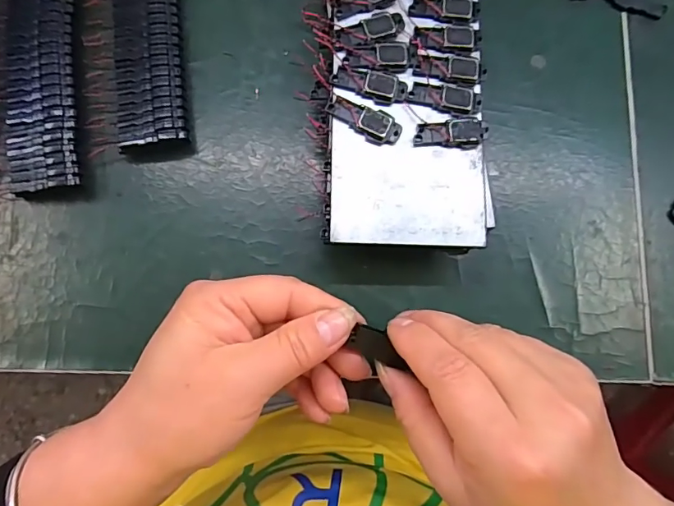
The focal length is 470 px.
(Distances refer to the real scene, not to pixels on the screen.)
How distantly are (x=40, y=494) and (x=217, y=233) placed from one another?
0.14 meters

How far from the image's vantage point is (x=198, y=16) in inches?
11.26

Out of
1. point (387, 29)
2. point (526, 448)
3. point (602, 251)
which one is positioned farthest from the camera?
point (602, 251)

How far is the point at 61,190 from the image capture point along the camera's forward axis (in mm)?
264

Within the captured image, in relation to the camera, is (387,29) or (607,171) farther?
(607,171)

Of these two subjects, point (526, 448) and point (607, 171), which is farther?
point (607, 171)

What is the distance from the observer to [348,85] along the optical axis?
9.57 inches

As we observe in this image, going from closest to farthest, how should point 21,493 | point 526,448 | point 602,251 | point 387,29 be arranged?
1. point 526,448
2. point 21,493
3. point 387,29
4. point 602,251

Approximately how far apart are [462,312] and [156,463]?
0.17 metres

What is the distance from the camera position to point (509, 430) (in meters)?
0.16

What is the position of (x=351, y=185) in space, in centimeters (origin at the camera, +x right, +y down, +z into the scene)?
(0.8, -3.5, 23.7)

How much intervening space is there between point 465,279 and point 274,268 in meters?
0.11

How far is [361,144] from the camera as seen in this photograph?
241 mm

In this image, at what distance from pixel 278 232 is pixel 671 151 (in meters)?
0.25

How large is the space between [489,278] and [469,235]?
4.7 cm

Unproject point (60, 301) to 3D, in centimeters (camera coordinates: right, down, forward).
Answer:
(-14.7, 2.6, 24.8)

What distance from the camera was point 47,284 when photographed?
0.25 meters

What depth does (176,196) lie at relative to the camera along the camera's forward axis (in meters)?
0.27

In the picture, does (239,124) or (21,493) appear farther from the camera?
(239,124)

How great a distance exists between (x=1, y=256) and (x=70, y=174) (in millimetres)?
60

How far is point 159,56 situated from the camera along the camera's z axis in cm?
26.3

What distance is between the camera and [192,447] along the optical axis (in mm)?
178

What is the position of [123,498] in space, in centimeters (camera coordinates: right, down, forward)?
(-8.6, 9.9, 18.9)
